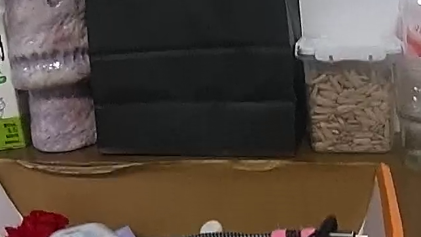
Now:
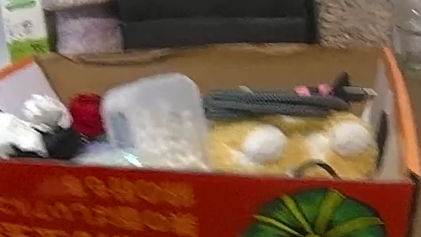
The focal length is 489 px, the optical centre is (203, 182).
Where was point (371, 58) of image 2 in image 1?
[365, 177]
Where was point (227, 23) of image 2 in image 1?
[208, 108]
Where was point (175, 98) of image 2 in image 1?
out of view
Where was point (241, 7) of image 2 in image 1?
[224, 90]
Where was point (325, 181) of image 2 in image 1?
out of view
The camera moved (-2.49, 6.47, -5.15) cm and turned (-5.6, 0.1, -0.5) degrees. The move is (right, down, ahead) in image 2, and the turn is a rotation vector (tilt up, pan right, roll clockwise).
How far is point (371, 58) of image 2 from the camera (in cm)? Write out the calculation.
In image 1: (365, 177)
Lens distortion: too large to triangulate
Estimated depth ~ 36.8 cm
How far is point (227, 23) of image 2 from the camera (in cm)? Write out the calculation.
In image 1: (208, 108)
Lens distortion: too large to triangulate
Estimated depth ~ 61.1 cm
